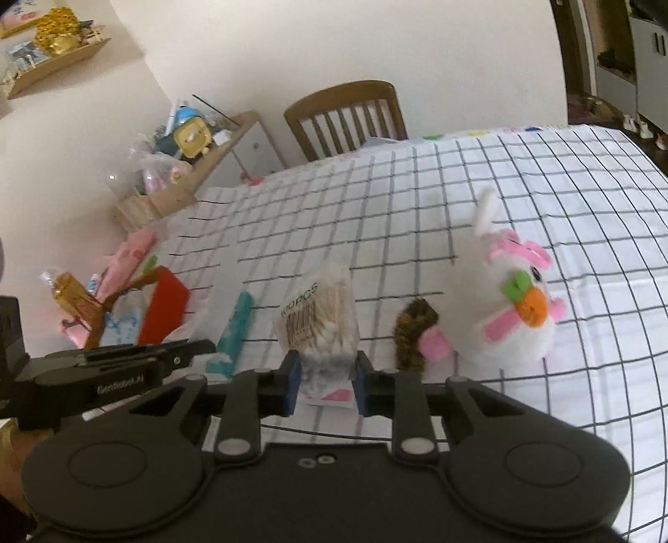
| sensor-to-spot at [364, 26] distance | 32.2 in. |
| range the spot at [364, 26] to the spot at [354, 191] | 33.6 in. |
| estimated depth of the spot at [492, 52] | 30.8 in. |
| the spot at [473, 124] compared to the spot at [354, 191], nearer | The spot at [354, 191]. |
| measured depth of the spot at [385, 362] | 10.5 in. |
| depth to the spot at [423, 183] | 16.5 in. |
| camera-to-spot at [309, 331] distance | 5.7 in. |
